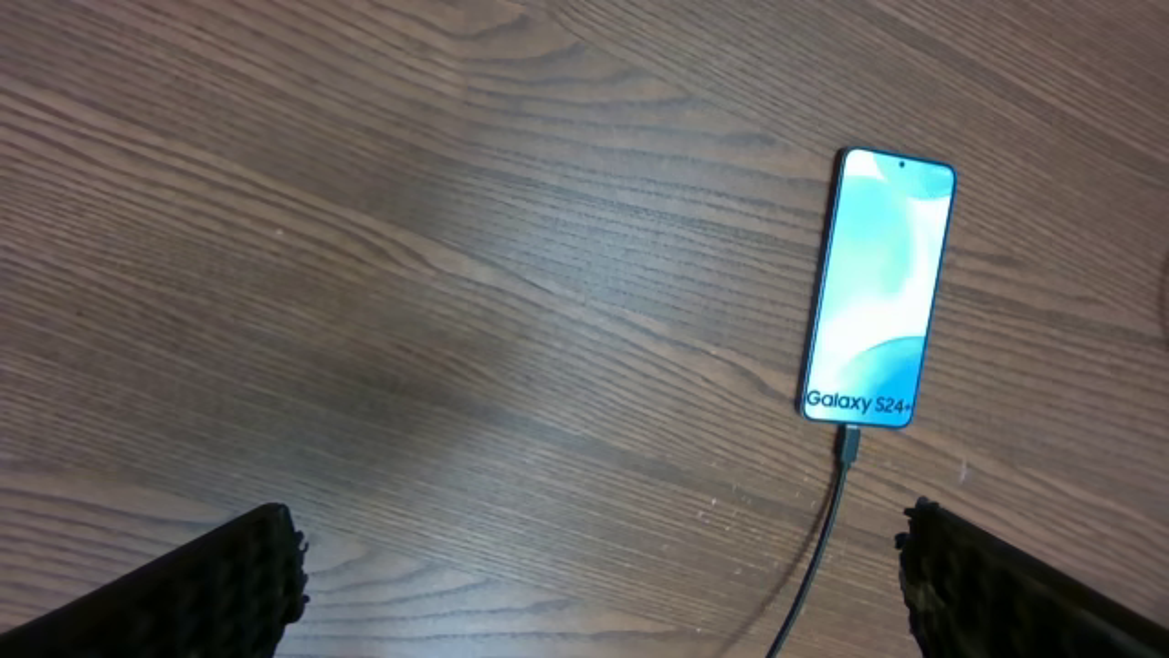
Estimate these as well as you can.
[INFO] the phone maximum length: 155 mm
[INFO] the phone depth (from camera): 336 mm
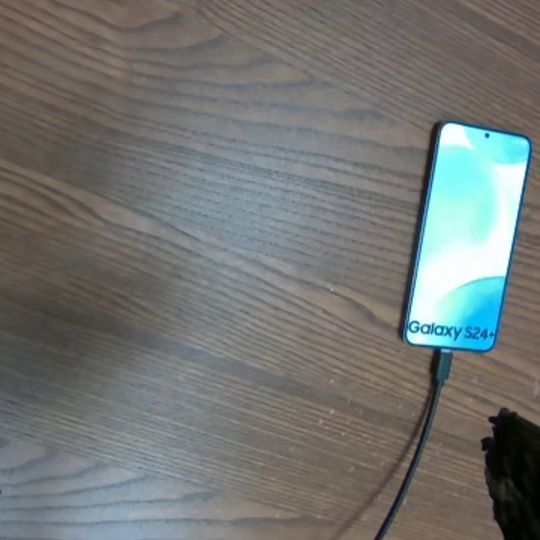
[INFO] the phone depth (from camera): 336 mm
